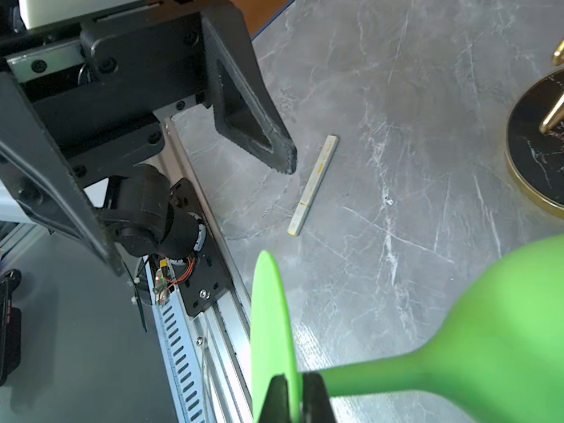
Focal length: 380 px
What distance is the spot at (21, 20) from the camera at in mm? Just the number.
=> 193
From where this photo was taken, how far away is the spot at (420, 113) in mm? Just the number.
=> 446
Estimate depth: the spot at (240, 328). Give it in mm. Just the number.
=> 470
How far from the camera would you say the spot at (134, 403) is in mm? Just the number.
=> 509
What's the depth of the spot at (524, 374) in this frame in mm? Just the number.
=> 109
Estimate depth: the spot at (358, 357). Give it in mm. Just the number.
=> 390
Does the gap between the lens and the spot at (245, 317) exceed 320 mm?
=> yes
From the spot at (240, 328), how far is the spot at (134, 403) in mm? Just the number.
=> 168
